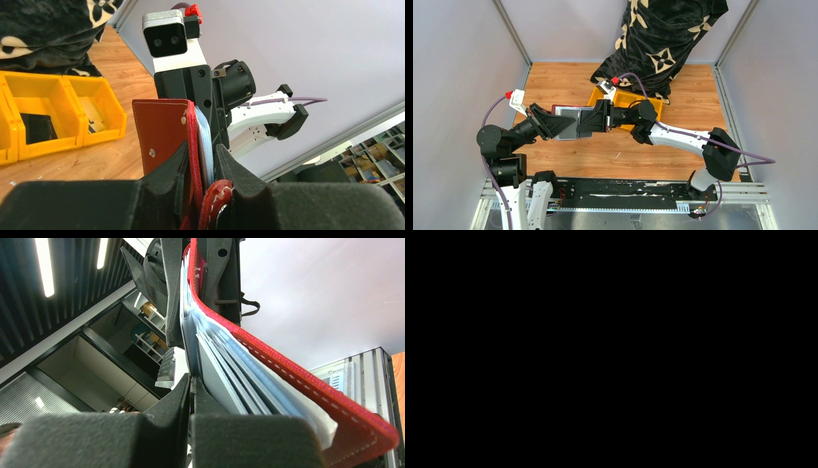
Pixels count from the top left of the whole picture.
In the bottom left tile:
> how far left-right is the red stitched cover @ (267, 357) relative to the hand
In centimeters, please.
I'd say 3.3 centimeters to the right.
